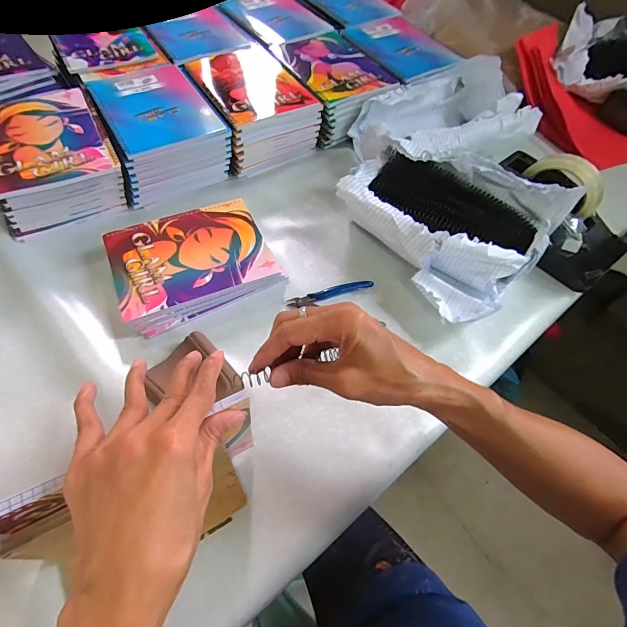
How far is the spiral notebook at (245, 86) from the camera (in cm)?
60.4
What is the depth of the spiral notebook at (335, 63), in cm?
65.9
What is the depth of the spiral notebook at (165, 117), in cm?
55.5
